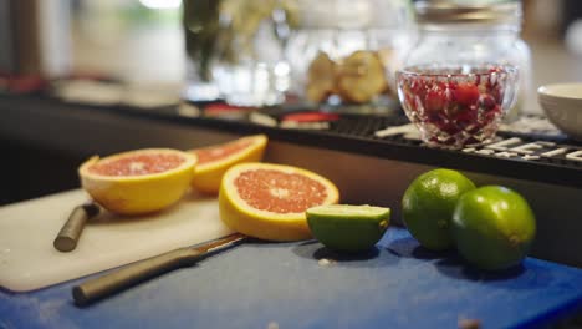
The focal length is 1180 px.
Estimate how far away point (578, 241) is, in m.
0.873
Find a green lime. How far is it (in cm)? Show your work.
Location: (493, 227)
Edges: (470, 191), (517, 263)
Size in pixels = √((517 - 470)² + (263 - 191)²) = 86 px
True size ≈ 6.1 cm
Distance = focal length × true size / size in pixels = 1180 × 6.1 / 86 = 83.7 cm
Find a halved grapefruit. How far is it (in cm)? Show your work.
Location: (138, 180)
Edges: (81, 185), (193, 173)
Size in pixels = √((193 - 81)² + (185 - 173)²) = 113 px
True size ≈ 9.4 cm
Distance = focal length × true size / size in pixels = 1180 × 9.4 / 113 = 98.2 cm
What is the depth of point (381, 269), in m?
0.875
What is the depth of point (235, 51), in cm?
128.2
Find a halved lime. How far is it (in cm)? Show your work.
Location: (348, 226)
Edges: (307, 223), (387, 226)
Size in pixels = √((387 - 307)² + (226 - 223)²) = 80 px
True size ≈ 6.0 cm
Distance = focal length × true size / size in pixels = 1180 × 6.0 / 80 = 88.5 cm
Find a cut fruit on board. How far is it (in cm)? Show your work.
Location: (272, 200)
Edges: (219, 201), (338, 198)
Size in pixels = √((338 - 219)² + (201 - 198)²) = 119 px
True size ≈ 9.8 cm
Distance = focal length × true size / size in pixels = 1180 × 9.8 / 119 = 97.2 cm
